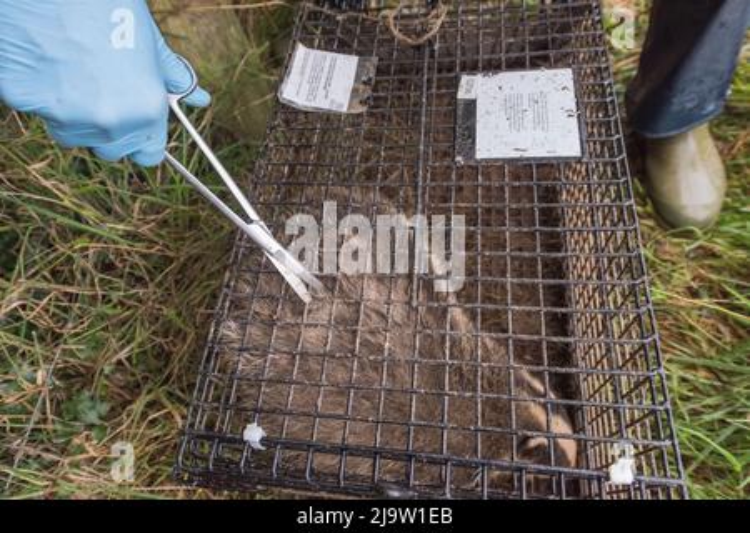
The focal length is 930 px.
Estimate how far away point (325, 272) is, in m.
0.873
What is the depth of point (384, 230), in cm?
88.0
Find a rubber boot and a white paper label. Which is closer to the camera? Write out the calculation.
Rubber boot: at (685, 179), depth ~ 109.3 cm
White paper label: at (527, 115), depth ~ 89.6 cm
Depths: 89.6 < 109.3
Closer: white paper label
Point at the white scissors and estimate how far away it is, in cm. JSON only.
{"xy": [252, 215], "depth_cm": 84.3}
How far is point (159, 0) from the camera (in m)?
1.073
